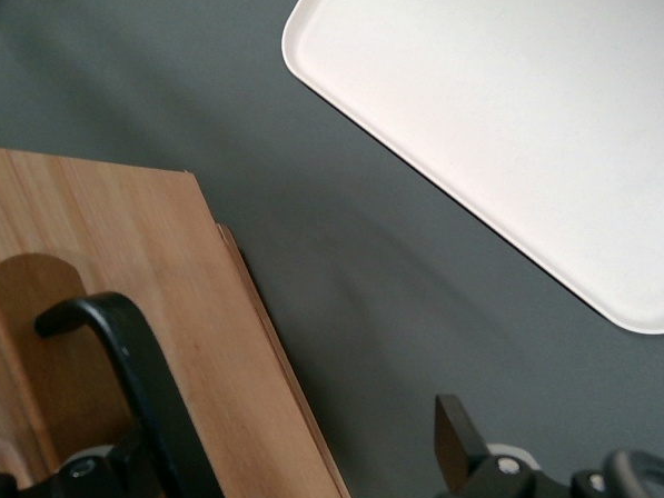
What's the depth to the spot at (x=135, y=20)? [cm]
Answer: about 46.5 centimetres
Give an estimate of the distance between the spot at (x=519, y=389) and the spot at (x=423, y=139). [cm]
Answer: about 21.6 centimetres
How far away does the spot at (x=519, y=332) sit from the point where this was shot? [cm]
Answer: about 33.5 centimetres
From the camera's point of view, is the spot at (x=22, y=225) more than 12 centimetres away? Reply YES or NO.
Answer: YES
